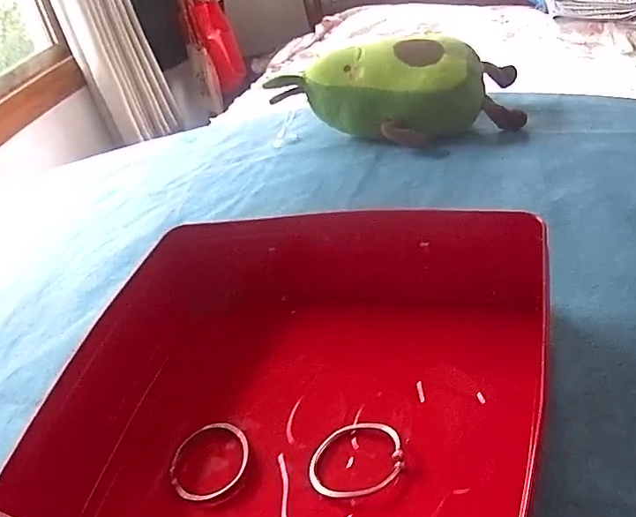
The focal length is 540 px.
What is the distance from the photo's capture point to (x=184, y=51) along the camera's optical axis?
2.326 metres

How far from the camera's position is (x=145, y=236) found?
53.5 cm

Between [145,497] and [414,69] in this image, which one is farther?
[414,69]

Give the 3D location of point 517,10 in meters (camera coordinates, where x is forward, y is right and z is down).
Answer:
(2.090, 0.806, -1.138)

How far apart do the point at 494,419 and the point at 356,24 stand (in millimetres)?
2333

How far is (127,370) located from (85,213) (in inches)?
15.71

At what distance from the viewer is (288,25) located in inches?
105.49

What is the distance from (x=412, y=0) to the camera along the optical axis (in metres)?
2.450

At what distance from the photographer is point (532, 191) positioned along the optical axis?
1.376 feet

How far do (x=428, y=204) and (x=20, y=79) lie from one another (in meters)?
1.876

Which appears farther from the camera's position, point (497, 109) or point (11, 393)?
point (497, 109)

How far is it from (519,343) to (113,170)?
2.139 ft

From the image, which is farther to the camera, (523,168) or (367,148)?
(367,148)

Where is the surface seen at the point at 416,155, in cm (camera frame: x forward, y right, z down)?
(51.4, 9.2, -10.2)

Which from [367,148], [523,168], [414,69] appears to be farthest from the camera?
[367,148]

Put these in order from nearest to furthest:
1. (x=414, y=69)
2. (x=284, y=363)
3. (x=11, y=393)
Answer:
(x=284, y=363) → (x=11, y=393) → (x=414, y=69)

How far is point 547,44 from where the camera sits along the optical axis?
185.5cm

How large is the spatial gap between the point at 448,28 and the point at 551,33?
1.376 ft

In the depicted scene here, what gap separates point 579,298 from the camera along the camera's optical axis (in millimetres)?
312

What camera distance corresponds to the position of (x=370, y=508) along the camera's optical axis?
23.5 centimetres

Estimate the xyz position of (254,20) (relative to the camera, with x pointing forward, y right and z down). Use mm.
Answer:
(2692, -347, -1288)

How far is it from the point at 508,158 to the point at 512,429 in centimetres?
29.7

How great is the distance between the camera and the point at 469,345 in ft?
0.999
